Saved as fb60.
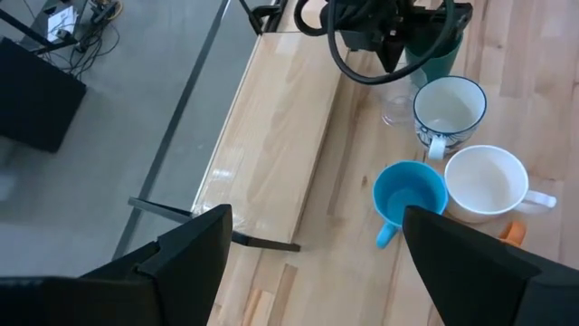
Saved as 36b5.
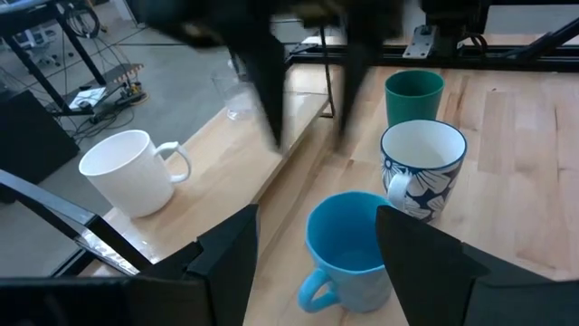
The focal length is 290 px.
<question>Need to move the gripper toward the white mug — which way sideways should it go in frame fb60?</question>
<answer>right</answer>
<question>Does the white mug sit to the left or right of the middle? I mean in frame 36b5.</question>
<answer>left</answer>
